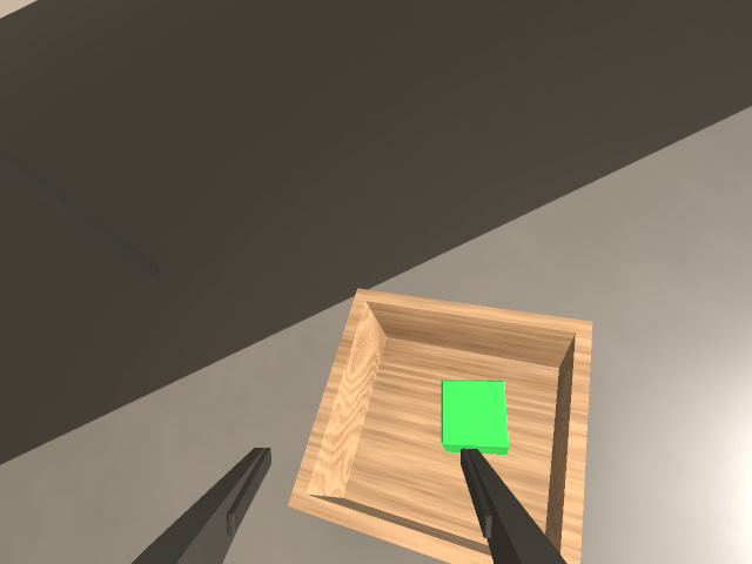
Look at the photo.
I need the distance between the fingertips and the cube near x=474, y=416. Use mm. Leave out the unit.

89

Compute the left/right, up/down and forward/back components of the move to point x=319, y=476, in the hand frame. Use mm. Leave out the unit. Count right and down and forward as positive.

[-28, 40, 51]

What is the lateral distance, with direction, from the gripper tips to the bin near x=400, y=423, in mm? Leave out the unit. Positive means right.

17

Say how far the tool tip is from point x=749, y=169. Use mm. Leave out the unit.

346

